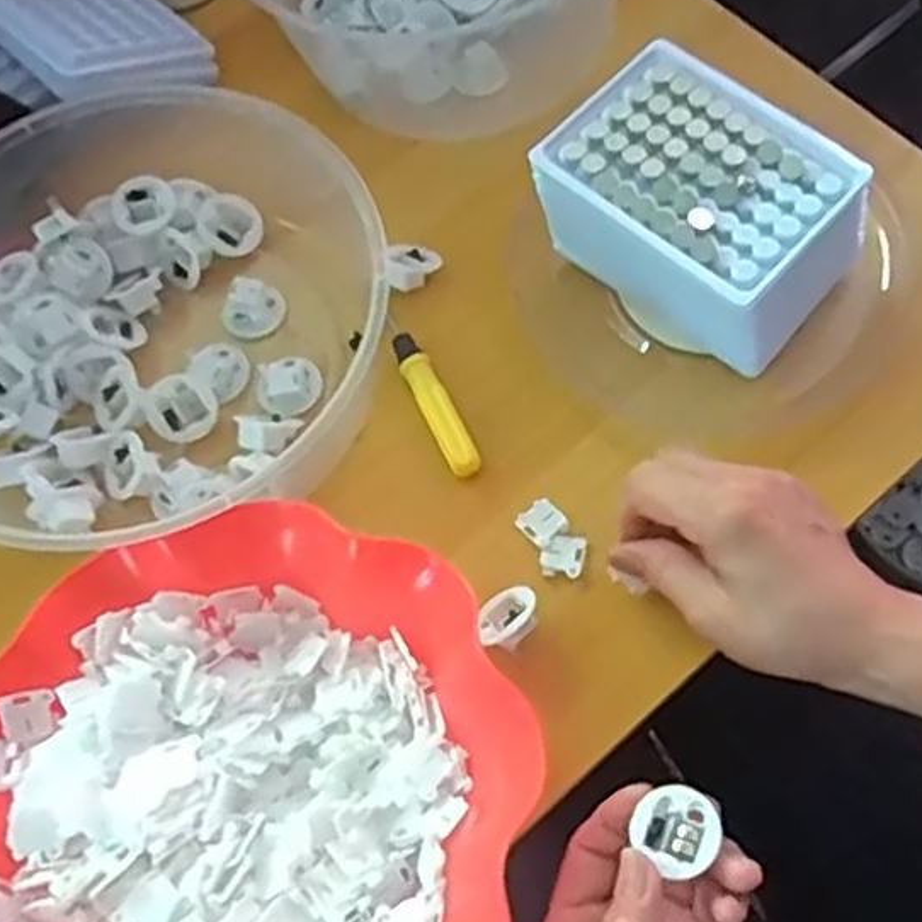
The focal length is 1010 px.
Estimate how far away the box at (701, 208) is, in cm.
48.9
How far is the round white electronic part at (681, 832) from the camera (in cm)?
37.5
